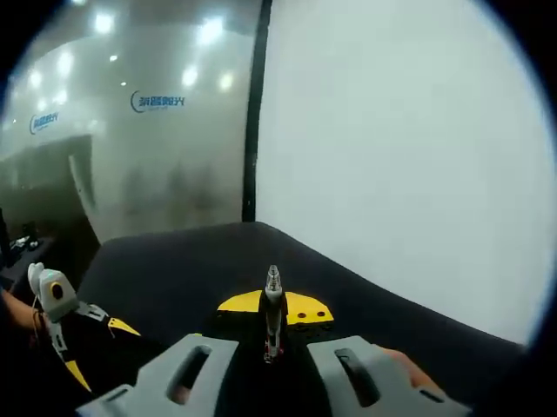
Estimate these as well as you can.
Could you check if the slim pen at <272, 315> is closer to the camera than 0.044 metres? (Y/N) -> N
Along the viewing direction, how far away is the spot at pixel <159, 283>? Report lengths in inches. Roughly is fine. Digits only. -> 13
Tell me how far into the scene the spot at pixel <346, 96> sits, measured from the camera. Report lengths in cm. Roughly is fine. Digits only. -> 40
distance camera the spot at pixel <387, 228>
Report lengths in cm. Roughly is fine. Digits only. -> 37
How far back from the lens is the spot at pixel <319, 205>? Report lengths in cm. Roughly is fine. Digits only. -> 54
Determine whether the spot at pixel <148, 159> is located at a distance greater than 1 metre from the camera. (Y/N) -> N
